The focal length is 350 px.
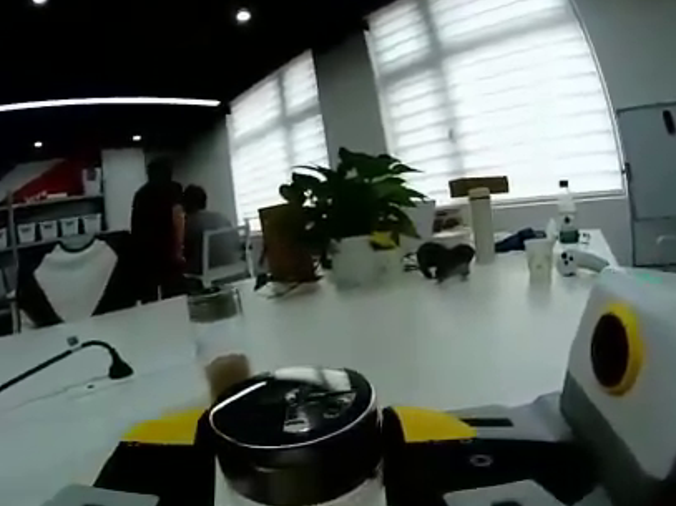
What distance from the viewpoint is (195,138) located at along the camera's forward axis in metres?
4.748

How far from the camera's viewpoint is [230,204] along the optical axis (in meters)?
4.361

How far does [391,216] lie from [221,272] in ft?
5.842

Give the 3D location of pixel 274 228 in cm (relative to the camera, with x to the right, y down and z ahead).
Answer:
(-19.6, -7.8, 107.6)

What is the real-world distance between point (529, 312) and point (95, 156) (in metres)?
5.484

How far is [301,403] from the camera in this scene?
98mm

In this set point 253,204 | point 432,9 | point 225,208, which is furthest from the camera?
point 225,208

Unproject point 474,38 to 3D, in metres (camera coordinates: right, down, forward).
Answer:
(1.010, -1.511, 2.020)

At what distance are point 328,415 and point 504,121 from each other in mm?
2437

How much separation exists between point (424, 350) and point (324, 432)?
0.369 m

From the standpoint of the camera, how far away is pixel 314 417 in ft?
0.299

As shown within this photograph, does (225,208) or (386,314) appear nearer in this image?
(386,314)

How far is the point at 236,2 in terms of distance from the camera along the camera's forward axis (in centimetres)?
240.7

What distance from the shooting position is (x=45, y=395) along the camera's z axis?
317 millimetres

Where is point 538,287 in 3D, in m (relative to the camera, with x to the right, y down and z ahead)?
(0.412, 0.069, 0.627)

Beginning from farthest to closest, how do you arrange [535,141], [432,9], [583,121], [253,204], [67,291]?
[253,204] > [432,9] > [535,141] > [583,121] > [67,291]

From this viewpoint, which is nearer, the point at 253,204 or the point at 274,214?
the point at 274,214

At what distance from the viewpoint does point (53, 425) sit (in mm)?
252

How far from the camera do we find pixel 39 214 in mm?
3371

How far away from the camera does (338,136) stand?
2.967m

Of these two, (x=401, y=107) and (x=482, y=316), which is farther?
(x=401, y=107)

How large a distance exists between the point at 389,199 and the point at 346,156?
174 mm

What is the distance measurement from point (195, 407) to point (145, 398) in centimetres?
7.6
